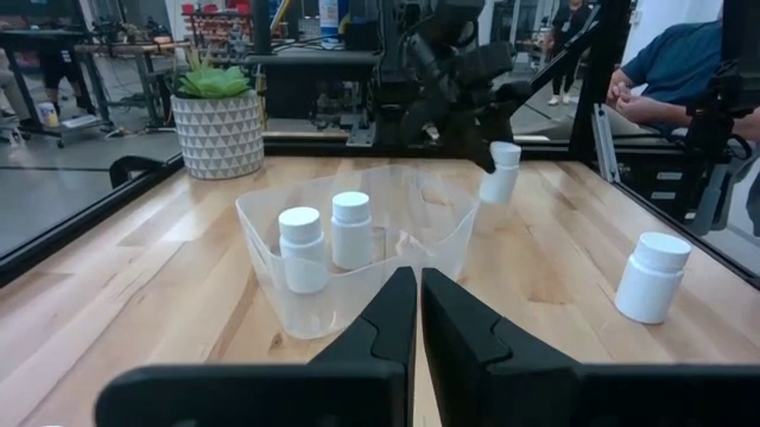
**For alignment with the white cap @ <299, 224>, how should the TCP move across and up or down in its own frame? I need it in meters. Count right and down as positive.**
[-0.080, 0.059]

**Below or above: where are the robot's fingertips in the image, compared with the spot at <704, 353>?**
Above

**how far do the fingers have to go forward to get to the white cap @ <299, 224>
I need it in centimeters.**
20.2

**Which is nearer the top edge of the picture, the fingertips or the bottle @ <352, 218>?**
The bottle @ <352, 218>

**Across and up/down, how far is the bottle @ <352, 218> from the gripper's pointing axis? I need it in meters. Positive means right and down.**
[-0.041, 0.071]

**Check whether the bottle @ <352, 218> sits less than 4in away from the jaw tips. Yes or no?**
No

